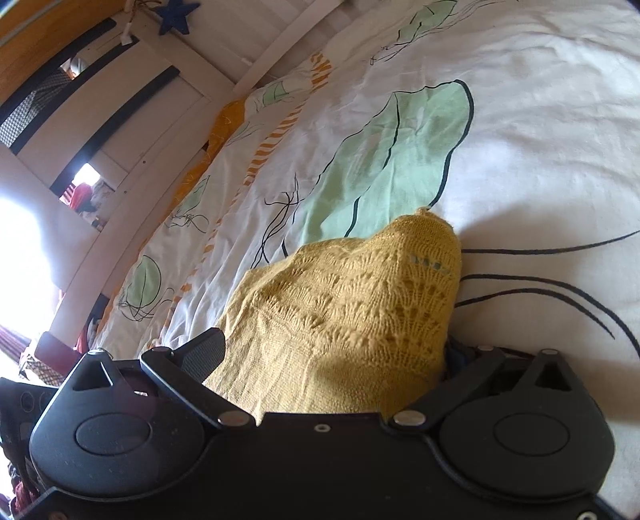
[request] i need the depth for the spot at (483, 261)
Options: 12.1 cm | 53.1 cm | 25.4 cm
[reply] 12.1 cm
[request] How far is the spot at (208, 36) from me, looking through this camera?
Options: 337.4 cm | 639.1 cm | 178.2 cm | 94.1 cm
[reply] 94.1 cm
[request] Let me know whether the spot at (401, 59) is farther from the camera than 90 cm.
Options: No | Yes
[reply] No
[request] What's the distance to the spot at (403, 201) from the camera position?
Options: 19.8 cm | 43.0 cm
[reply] 19.8 cm
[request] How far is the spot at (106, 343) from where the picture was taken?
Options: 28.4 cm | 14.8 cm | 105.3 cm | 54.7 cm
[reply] 54.7 cm
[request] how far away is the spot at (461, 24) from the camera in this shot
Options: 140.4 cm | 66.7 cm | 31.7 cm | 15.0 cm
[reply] 31.7 cm
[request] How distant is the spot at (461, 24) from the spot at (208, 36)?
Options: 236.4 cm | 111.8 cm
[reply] 111.8 cm
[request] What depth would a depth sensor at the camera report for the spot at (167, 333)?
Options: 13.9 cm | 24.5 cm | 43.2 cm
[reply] 43.2 cm
